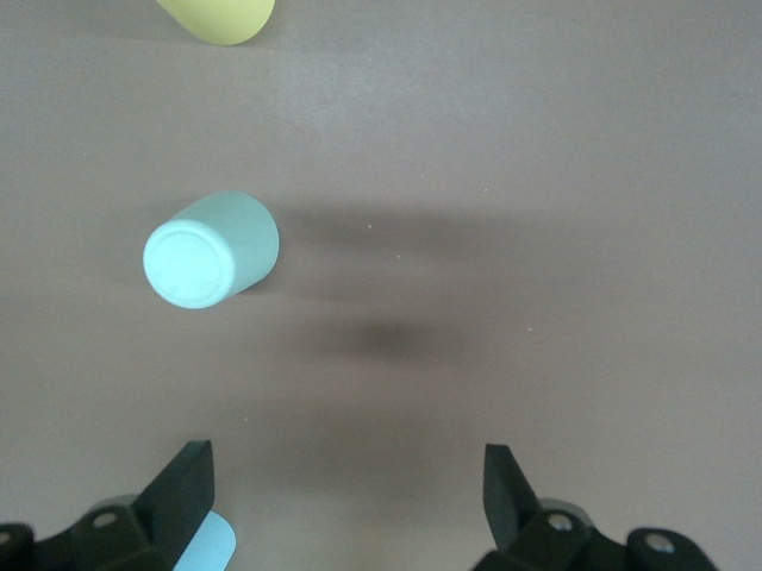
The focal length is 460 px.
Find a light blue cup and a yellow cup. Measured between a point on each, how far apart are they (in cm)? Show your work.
Light blue cup: at (216, 249), depth ≈ 27.2 cm
Yellow cup: at (223, 23), depth ≈ 28.1 cm
Gap in the image plane ≈ 14.0 cm
Depth gap = 28.1 - 27.2 = 0.9 cm
Total distance = sqrt(gap in the image plane^2 + depth gap^2) = sqrt(14.0^2 + 0.9^2) = 14.0 cm
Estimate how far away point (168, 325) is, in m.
0.377
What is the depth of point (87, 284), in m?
0.368
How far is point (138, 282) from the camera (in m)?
0.367
